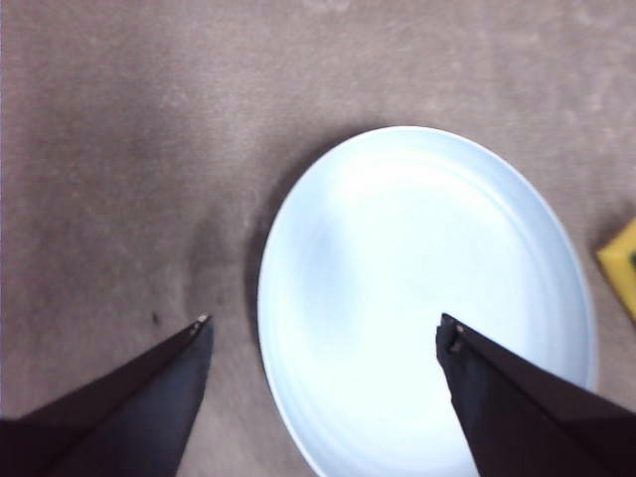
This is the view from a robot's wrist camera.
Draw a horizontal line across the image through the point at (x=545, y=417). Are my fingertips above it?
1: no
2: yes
2: yes
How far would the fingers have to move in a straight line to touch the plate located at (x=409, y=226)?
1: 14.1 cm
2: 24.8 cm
1: 14.1 cm
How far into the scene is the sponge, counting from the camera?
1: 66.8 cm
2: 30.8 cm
2: 30.8 cm
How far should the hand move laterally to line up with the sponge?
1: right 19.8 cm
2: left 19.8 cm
1: right 19.8 cm
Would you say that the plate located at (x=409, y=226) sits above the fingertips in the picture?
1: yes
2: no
1: yes
